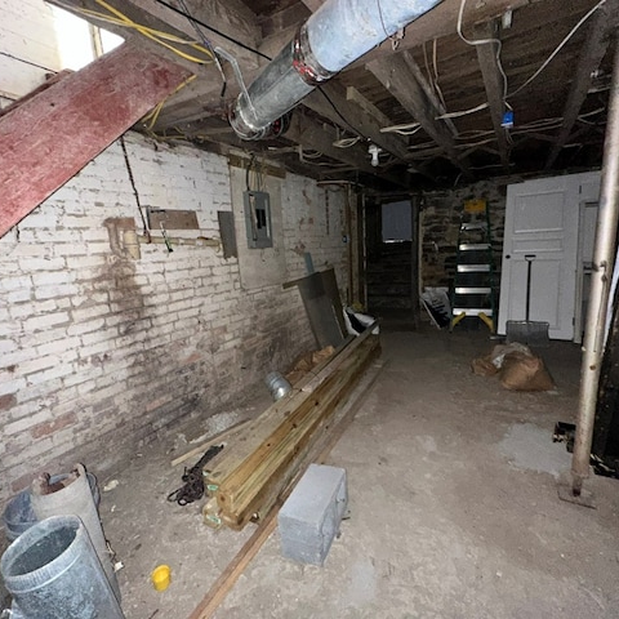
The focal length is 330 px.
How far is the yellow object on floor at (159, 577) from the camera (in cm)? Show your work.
Edges: (161, 564), (161, 591)
Actual size ~ 14.3 cm
Size in pixels = 591 - 564 = 27 px
Depth = focal length * actual size / size in pixels = 330 * 14.3 / 27 = 174.8 cm
